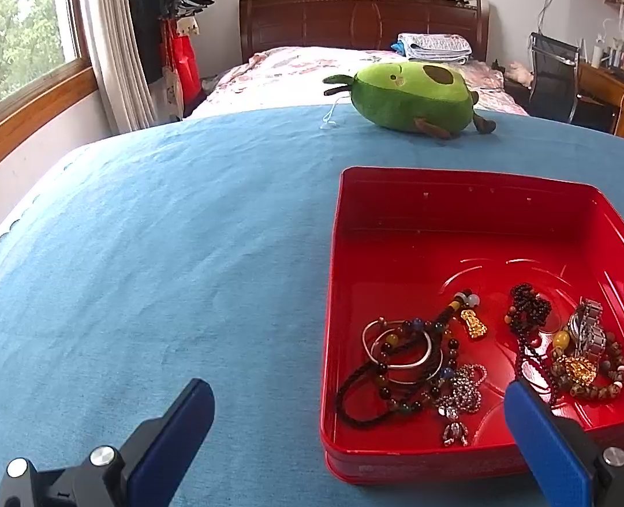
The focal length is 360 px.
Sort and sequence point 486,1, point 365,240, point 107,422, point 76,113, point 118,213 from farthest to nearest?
1. point 486,1
2. point 76,113
3. point 118,213
4. point 365,240
5. point 107,422

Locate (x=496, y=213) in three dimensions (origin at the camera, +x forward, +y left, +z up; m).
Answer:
(0.301, -0.171, 0.041)

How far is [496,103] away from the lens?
1.578m

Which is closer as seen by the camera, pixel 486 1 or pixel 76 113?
pixel 76 113

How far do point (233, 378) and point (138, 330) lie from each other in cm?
10.3

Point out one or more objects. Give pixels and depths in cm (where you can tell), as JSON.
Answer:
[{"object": "shallow red plastic tray", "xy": [473, 195], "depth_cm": 29.3}, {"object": "brown wooden bead bracelet", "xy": [609, 374]}, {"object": "green avocado plush toy", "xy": [410, 94], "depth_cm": 44.5}, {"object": "small pendant", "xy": [459, 403], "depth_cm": 19.4}, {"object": "dark red bead strand", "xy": [528, 311]}, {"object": "gold charm", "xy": [474, 324], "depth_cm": 23.9}]

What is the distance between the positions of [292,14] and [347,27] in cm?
41.6

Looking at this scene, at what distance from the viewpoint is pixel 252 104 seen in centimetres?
160.9

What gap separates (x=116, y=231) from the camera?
15.15 inches

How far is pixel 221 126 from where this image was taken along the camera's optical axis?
1.943ft

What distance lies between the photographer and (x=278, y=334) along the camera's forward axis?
254 millimetres

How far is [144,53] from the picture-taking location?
171.7 centimetres

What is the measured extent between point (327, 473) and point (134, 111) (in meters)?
2.018

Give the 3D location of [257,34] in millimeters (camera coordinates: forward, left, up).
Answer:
(2278, 458, 1643)

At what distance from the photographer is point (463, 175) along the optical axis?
0.283 metres

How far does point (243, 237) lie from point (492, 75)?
2323mm

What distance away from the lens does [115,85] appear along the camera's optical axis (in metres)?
1.483

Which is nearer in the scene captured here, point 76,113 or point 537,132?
point 537,132
